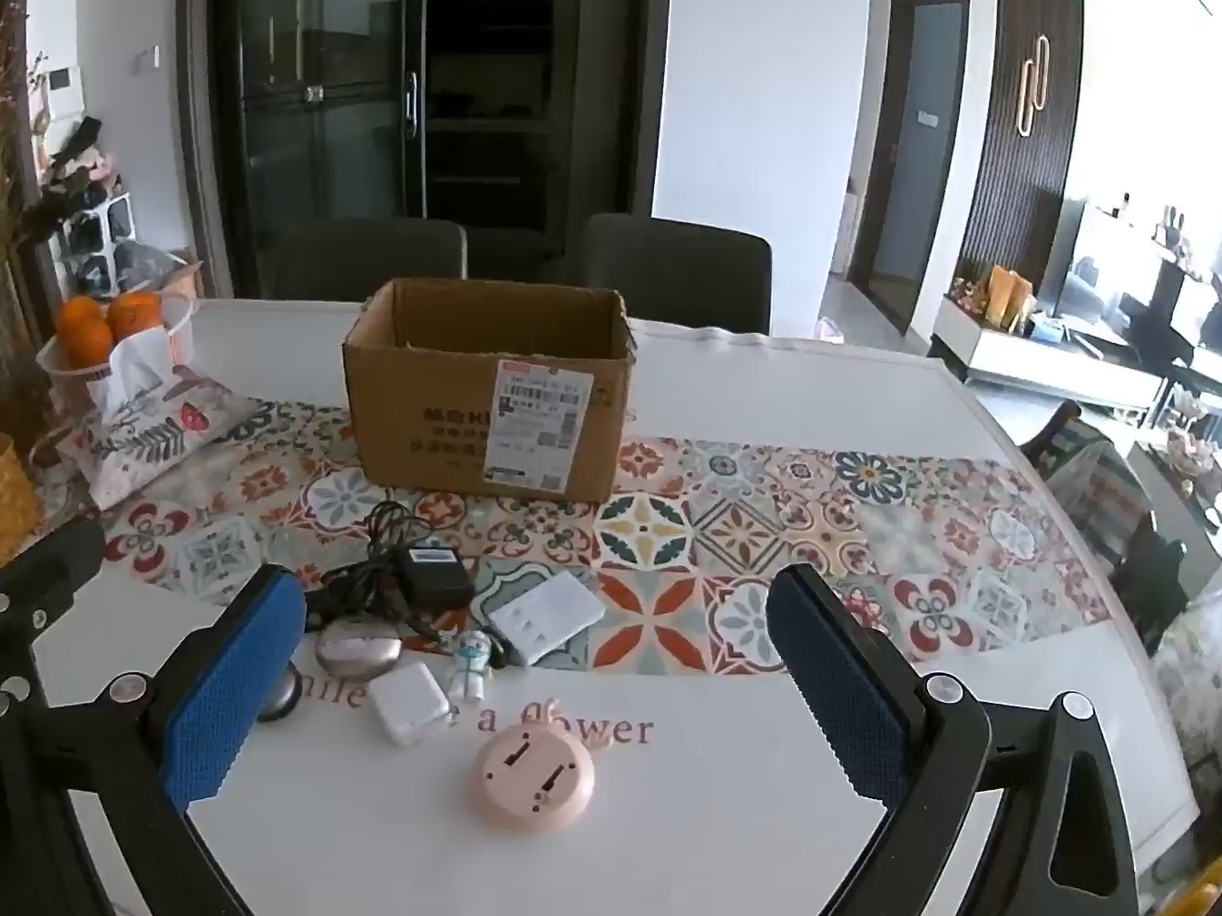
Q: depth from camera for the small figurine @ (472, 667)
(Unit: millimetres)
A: Somewhere near 348 millimetres.
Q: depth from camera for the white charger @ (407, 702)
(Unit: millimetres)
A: Somewhere near 313 millimetres.
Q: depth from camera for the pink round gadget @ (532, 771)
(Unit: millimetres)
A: Somewhere near 273 millimetres.
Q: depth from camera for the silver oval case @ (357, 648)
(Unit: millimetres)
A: Somewhere near 343 millimetres.
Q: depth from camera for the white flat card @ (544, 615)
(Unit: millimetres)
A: Somewhere near 392 millimetres.
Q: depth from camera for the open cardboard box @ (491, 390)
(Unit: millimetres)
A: Somewhere near 443 millimetres.
